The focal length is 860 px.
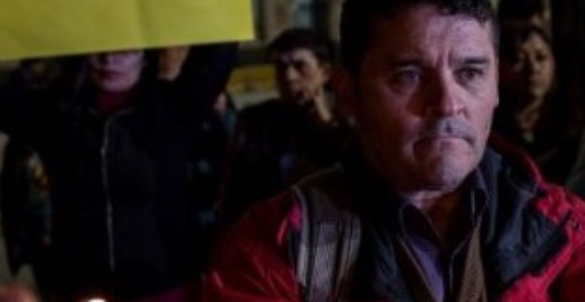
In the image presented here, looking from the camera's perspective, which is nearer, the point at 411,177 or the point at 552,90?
the point at 411,177

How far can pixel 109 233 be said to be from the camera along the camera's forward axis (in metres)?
3.21

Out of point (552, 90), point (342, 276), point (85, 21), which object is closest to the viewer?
point (342, 276)

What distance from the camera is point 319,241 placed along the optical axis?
4.99ft

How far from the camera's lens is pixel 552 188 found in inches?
65.2

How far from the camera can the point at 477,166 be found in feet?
5.28

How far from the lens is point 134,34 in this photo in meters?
2.96

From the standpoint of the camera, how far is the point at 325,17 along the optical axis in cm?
3121

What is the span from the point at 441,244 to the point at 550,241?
20 cm

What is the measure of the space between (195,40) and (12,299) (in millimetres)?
2213

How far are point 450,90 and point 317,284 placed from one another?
0.41 meters

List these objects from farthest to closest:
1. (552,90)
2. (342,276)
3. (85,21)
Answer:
(552,90)
(85,21)
(342,276)

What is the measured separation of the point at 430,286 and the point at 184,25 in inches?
67.4

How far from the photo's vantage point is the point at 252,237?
1568mm

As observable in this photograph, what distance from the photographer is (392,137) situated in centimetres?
157

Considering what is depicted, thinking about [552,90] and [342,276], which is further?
[552,90]

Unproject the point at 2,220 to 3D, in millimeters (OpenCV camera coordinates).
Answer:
(-1636, 386, 5077)

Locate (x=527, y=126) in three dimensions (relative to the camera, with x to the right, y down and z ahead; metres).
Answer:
(1.07, -0.11, 3.89)

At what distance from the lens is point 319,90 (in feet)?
12.8

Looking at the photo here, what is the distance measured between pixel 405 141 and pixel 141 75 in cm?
198

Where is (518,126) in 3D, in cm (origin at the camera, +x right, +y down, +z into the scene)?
(103, -11, 389)

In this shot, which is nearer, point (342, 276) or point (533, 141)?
point (342, 276)

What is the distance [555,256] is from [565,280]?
60mm
